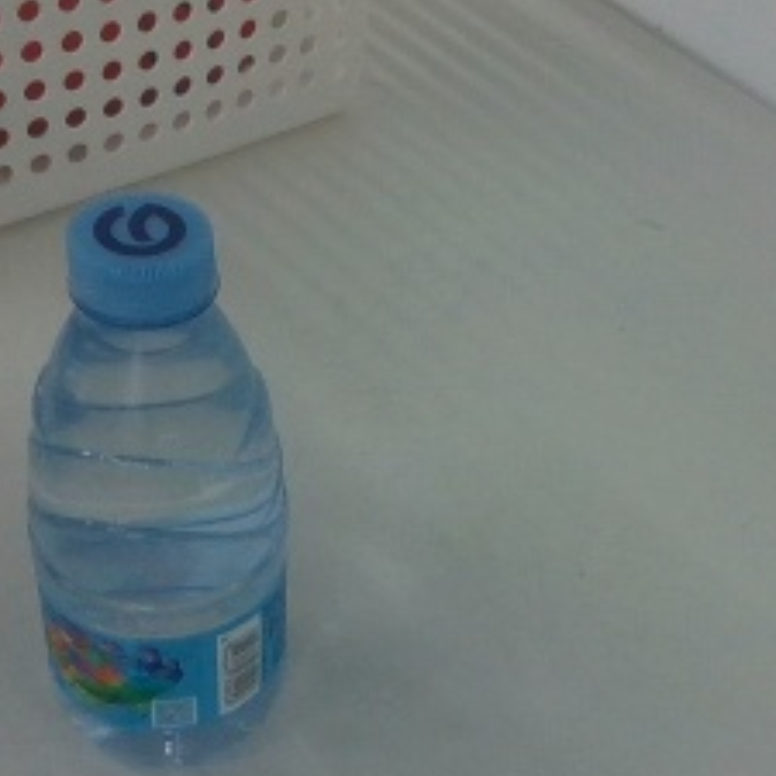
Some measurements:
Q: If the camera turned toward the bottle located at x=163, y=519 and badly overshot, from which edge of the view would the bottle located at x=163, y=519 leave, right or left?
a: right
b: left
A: a: right
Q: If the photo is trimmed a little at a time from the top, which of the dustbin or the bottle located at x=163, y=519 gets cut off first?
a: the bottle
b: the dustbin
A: b: the dustbin
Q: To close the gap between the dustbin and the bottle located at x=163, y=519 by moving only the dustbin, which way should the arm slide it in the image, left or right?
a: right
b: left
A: a: right
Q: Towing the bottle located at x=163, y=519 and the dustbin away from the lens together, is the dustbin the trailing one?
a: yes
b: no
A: b: no
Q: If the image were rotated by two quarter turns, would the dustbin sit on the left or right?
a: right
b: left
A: a: right
